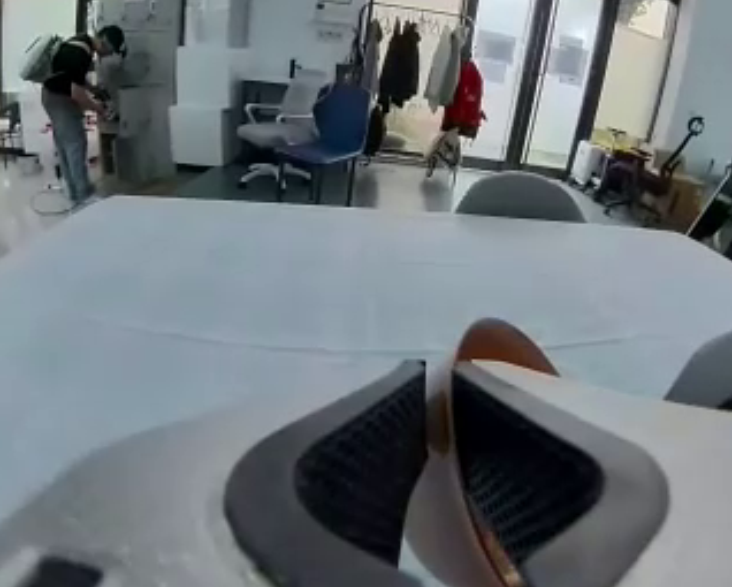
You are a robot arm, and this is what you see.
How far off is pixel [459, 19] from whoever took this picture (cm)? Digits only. 243.4
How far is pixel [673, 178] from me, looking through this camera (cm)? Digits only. 232.1
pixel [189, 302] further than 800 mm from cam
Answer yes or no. No
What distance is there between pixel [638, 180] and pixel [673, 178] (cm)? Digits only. 34.0
